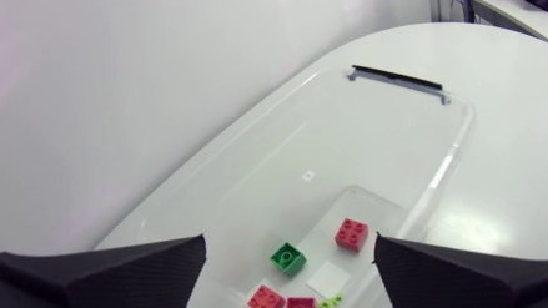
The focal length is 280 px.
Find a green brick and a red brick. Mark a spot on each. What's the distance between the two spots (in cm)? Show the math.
Green brick: pixel (288, 259), depth ≈ 33.3 cm
Red brick: pixel (353, 232), depth ≈ 33.4 cm
Offset across the image ≈ 8.6 cm
Depth offset = 33.4 - 33.3 = 0.1 cm
Total distance = sqrt(offset across the image^2 + depth offset^2) = sqrt(8.6^2 + 0.1^2) = 8.6 cm
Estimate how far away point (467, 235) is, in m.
0.302
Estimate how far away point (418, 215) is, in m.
0.159
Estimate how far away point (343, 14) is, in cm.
77.1
